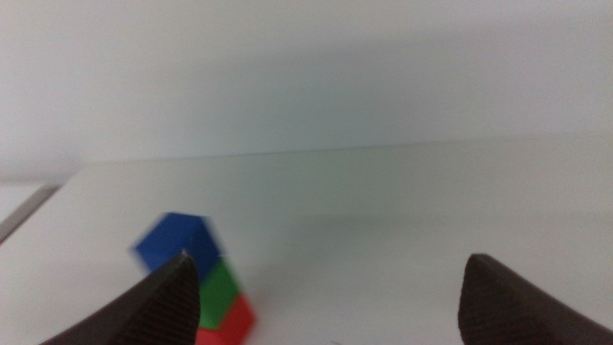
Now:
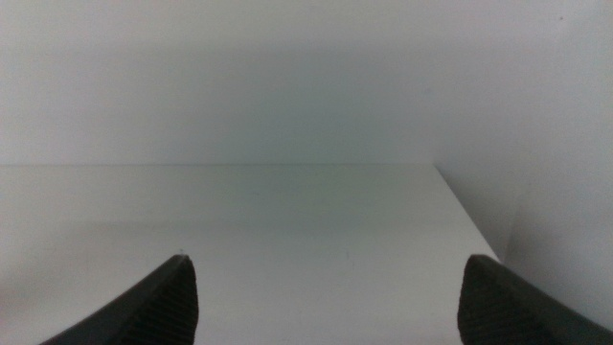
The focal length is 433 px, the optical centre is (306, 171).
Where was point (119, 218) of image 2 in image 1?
[335, 226]
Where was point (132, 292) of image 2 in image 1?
on the gripper
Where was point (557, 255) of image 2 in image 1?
out of view
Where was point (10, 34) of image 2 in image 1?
[222, 62]
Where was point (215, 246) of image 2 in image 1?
[429, 258]
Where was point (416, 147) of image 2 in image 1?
out of view
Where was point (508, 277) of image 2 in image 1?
on the gripper
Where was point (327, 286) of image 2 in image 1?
hidden
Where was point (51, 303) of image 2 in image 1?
[301, 315]
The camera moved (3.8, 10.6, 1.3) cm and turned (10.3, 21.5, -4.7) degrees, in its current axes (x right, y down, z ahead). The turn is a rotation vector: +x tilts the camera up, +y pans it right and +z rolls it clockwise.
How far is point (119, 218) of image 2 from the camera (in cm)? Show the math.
Same point in image 1: (335, 226)
Lens distortion: small
Corrected for the turn = (335, 226) rotated by (-10.3, -21.5, 4.7) degrees = (157, 309)
Disparity in y = 309 - 218 = 91 px
Pixels from centre = 309 - 171 = 138 px
Depth = (focal length × move down - pixels from centre × move ahead) / disparity = (433 × 10.6 - 138 × 1.3) / 91 = (4589.8 - 179.4) / 91 = 4410.4 / 91 = 48.5 cm
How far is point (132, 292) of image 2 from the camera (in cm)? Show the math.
Same point in image 1: it moves with the camera, so can't triangulate
Depth ≈ 9.2 cm
